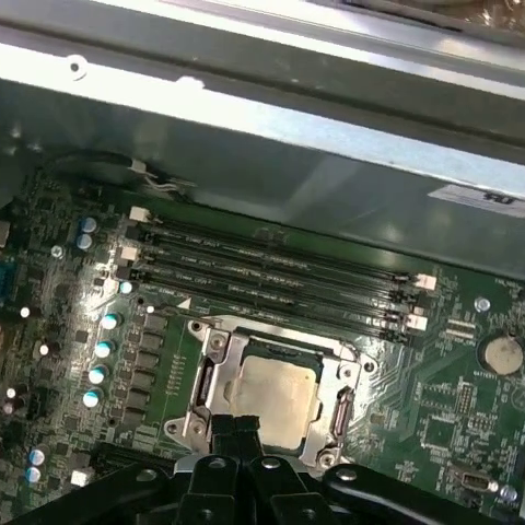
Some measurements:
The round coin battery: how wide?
Roughly 2.2 centimeters.
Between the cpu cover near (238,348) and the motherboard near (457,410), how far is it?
Roughly 12.3 centimeters.
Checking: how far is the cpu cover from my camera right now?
Roughly 22.3 centimeters.
